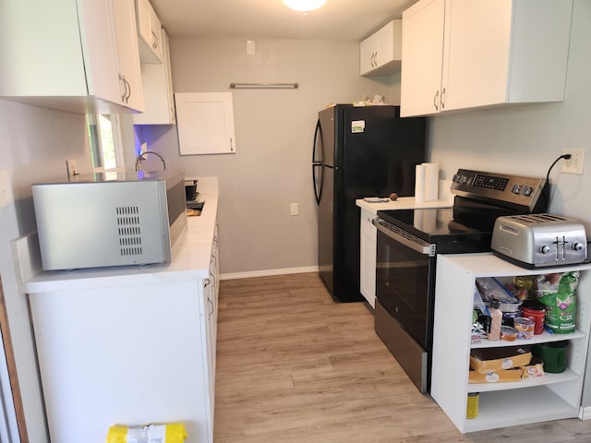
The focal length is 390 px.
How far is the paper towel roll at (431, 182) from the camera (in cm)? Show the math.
Edges: (431, 162), (431, 201)
True span: about 28.8 cm
Span in the image = 201 - 162 = 39 px
Depth = focal length * true span / span in the image = 390 * 28.8 / 39 = 288.0 cm
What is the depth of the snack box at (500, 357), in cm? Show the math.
Edges: (469, 361), (532, 356)
True span: about 30.0 cm
Span in the image = sqrt((532 - 469)^2 + (361 - 356)^2) = 63 px
Depth = focal length * true span / span in the image = 390 * 30.0 / 63 = 185.7 cm
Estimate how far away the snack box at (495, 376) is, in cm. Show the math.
Edges: (468, 377), (522, 375)
True span: about 25.8 cm
Span in the image = sqrt((522 - 468)^2 + (377 - 375)^2) = 54 px
Depth = focal length * true span / span in the image = 390 * 25.8 / 54 = 186.3 cm
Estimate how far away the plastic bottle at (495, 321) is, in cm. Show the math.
Edges: (495, 307), (495, 340)
True span: about 14.8 cm
Span in the image = 340 - 307 = 33 px
Depth = focal length * true span / span in the image = 390 * 14.8 / 33 = 174.9 cm
